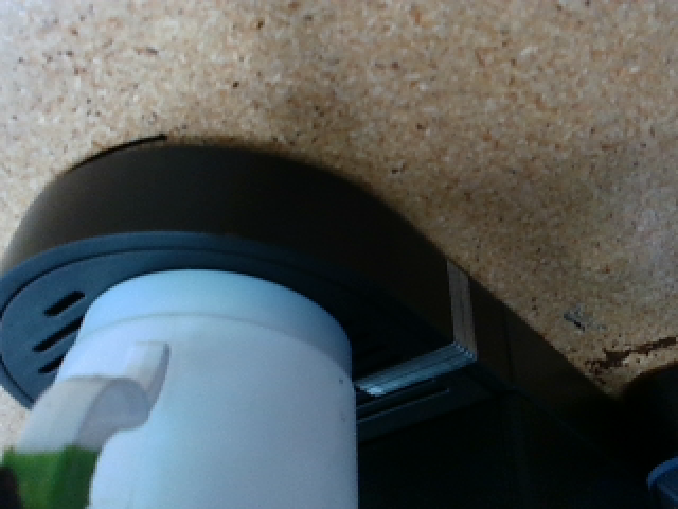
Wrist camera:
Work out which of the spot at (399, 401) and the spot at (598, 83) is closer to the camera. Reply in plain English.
That's the spot at (598, 83).
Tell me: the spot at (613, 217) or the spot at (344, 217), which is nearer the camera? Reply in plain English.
The spot at (344, 217) is closer to the camera.
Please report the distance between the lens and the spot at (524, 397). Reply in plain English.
I'd say 17.2 centimeters.
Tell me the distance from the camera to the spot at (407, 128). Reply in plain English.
14.3 centimeters.
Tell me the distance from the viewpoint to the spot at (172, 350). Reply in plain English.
It's about 12.4 centimeters away.
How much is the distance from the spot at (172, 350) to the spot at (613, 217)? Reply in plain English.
The distance is about 11.0 centimeters.
